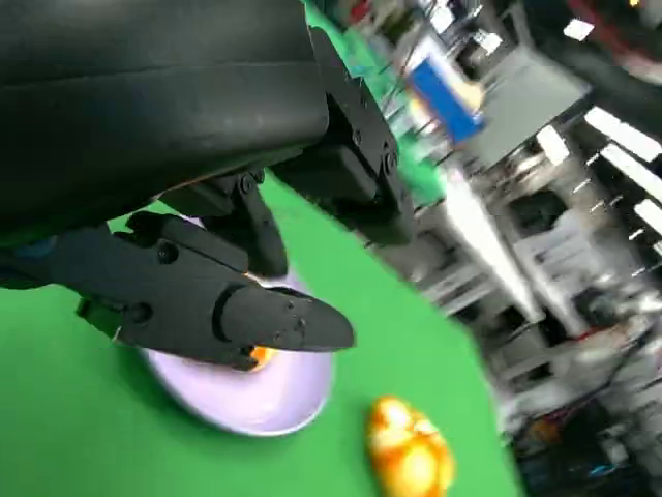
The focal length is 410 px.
Q1. Less than 90 cm from the camera: is that where the bread located at (411, 450) is? Reply YES or NO.
A1. YES

Q2. depth from camera for point (605, 369)
Use cm. Tell me briefly.
A2. Measured from the camera, point (605, 369) is 233.1 cm away.

Q3. Give the depth of point (533, 283) relative to the camera. Use cm. Tell me briefly.
A3. The distance between the lens and point (533, 283) is 260.4 cm.

